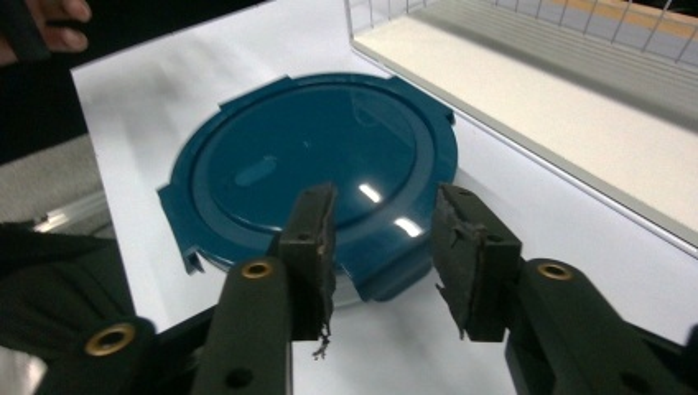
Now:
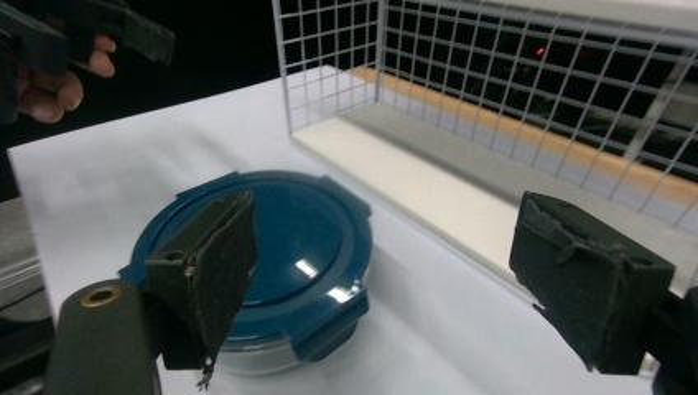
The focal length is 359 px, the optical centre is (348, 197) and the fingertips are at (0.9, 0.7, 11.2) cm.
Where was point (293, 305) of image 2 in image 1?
[356, 234]
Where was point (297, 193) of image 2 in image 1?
[360, 100]
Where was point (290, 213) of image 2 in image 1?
[351, 122]
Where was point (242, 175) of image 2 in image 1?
[294, 80]
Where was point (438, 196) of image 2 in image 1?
[536, 103]
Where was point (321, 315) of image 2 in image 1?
[389, 249]
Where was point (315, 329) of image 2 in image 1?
[379, 268]
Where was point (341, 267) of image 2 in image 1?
[416, 188]
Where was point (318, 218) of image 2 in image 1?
[387, 131]
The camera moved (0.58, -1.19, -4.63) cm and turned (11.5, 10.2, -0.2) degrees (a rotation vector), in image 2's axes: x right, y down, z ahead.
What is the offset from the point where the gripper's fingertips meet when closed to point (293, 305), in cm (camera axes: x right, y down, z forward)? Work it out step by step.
In image 1: (356, 234)
Lens distortion: small
Without the rotation = (356, 234) rotated by (-11.5, -10.2, 0.2) degrees = (290, 310)
Shift in y = 310 - 305 = 5 px, too small to triangulate
Depth: about 18.5 cm
Right of the camera = (x - centre x) * depth / focal length = (293 - 348) * 18.5 / 359 = -2.8 cm
Down from the camera = (y - centre y) * depth / focal length = (305 - 197) * 18.5 / 359 = 5.6 cm
Offset = (right, down, depth) - fingertips = (-2.8, 5.6, 18.5) - (0.9, 0.7, 11.2) = (-3.7, 4.9, 7.3) cm
Would closing now pinch that exact spot? no
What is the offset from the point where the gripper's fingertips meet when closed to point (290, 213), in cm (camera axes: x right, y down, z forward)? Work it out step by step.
In image 1: (351, 122)
Lens distortion: small
Without the rotation = (351, 122) rotated by (-11.5, -10.2, 0.2) degrees = (287, 195)
Shift in y = 195 - 213 = -18 px
Pixels from centre = 195 - 197 = -2 px
Depth = (focal length * move down - pixels from centre * move ahead) / shift = (359 * (-1.19) - (-2) * (-4.63)) / (-18) = (-427.21 - 9.26) / (-18) = -436.47 / (-18) = 24.2 cm
Right of the camera = (x - centre x) * depth / focal length = (290 - 348) * 24.2 / 359 = -3.9 cm
Down from the camera = (y - centre y) * depth / focal length = (213 - 197) * 24.2 / 359 = 1.1 cm
Offset = (right, down, depth) - fingertips = (-3.9, 1.1, 24.2) - (0.9, 0.7, 11.2) = (-4.8, 0.4, 13.0) cm
Would closing now pinch that exact spot? no
